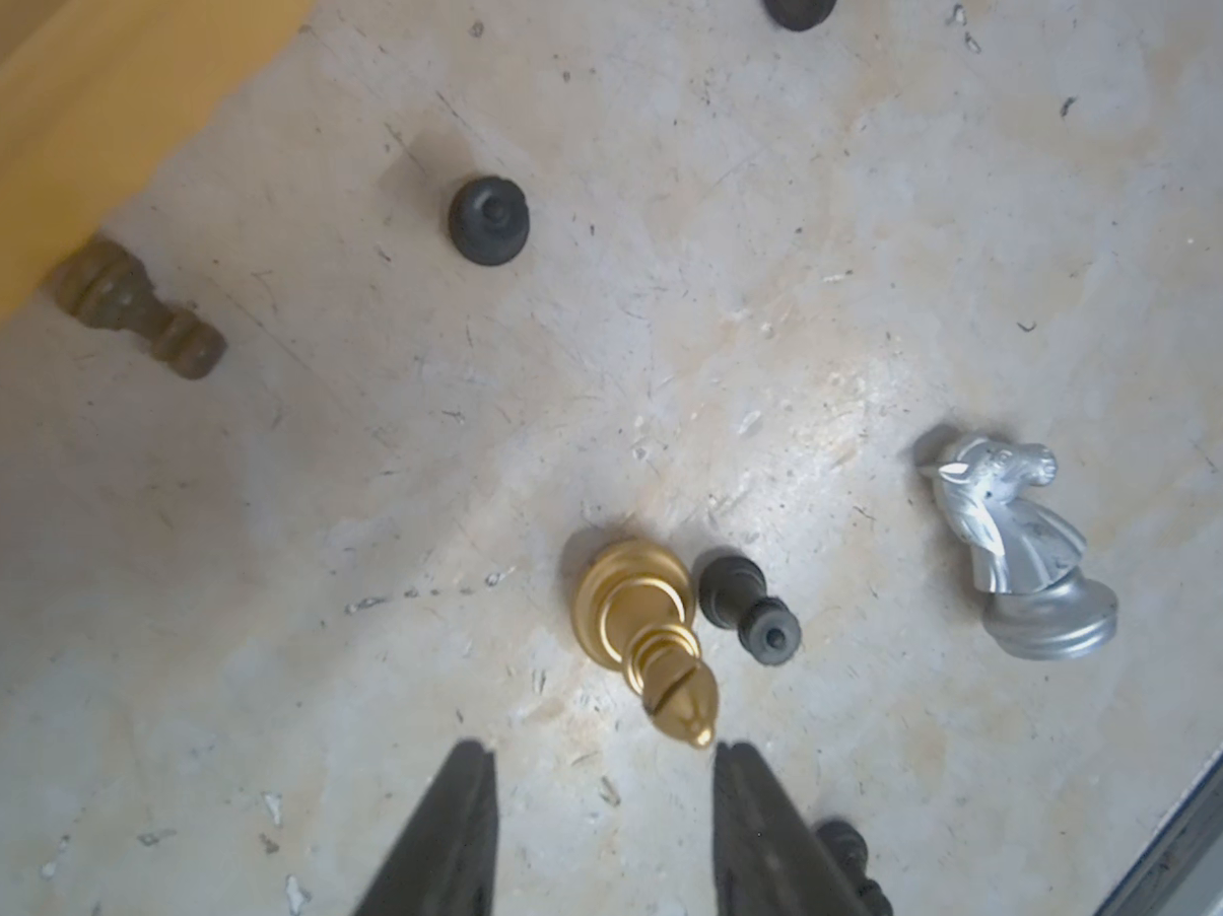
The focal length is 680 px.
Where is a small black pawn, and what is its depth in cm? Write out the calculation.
Pixel: (485, 211)
Edges: (449, 221), (529, 221)
Size in pixels = 529 - 449 = 80 px
Actual size ≈ 1.6 cm
Distance = focal length * actual size / size in pixels = 680 * 1.6 / 80 = 13.6 cm
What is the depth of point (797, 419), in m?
0.167
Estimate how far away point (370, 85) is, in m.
0.143
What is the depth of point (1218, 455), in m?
0.190
